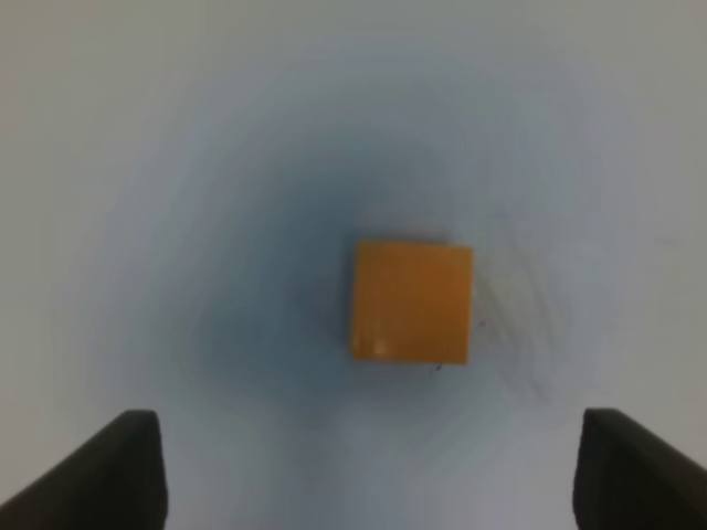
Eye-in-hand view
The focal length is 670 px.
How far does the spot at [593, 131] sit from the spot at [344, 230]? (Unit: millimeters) 112 mm
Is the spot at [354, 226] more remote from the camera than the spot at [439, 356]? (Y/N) Y
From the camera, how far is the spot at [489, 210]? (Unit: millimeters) 277 mm
